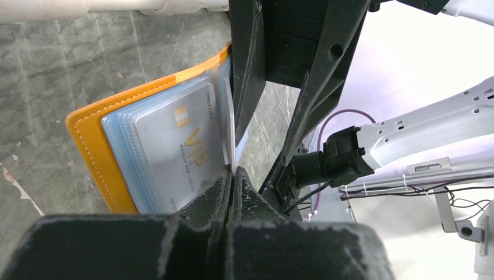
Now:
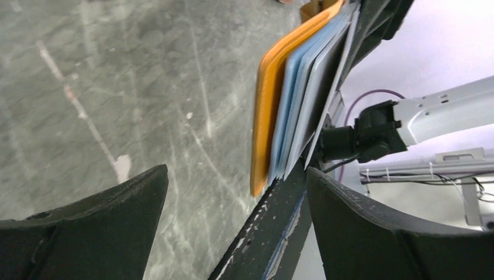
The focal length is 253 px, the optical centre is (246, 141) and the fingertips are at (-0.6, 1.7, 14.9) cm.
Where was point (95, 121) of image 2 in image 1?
[40, 199]
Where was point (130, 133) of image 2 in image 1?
[80, 203]
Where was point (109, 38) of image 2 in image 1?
[54, 110]
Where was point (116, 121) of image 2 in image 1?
[65, 193]
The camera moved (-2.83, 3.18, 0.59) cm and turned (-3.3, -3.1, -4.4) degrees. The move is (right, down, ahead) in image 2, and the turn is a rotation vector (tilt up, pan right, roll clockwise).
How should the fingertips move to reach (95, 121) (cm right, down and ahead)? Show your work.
Match in image 1: (40, 199)
Lens distortion: small
Without the rotation = (40, 199) rotated by (3.3, 3.1, 4.4) degrees = (61, 167)
Disparity in y = 167 - 121 = 46 px
Pixels from centre = 167 - 141 = 26 px
Depth = (focal length × move down - pixels from centre × move ahead) / disparity = (253 × 3.18 - 26 × 0.59) / 46 = (804.54 - 15.34) / 46 = 789.2 / 46 = 17.2 cm
Right of the camera = (x - centre x) × depth / focal length = (95 - 246) × 17.2 / 253 = -10.3 cm
Down from the camera = (y - centre y) × depth / focal length = (121 - 141) × 17.2 / 253 = -1.4 cm
Offset = (right, down, depth) - fingertips = (-10.3, -1.4, 17.2) - (-0.6, 1.7, 14.9) = (-9.7, -3.1, 2.3) cm
Between the fingers? no
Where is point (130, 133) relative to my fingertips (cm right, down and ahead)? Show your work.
Match in image 1: (80, 203)
Lens distortion: small
Without the rotation = (80, 203) rotated by (3.3, 3.1, 4.4) degrees = (97, 174)
Disparity in y = 174 - 133 = 41 px
Pixels from centre = 174 - 141 = 33 px
Depth = (focal length × move down - pixels from centre × move ahead) / disparity = (253 × 3.18 - 33 × 0.59) / 41 = (804.54 - 19.47) / 41 = 785.07 / 41 = 19.1 cm
Right of the camera = (x - centre x) × depth / focal length = (130 - 246) × 19.1 / 253 = -8.8 cm
Down from the camera = (y - centre y) × depth / focal length = (133 - 141) × 19.1 / 253 = -0.6 cm
Offset = (right, down, depth) - fingertips = (-8.8, -0.6, 19.1) - (-0.6, 1.7, 14.9) = (-8.2, -2.3, 4.2) cm
Between the fingers? no
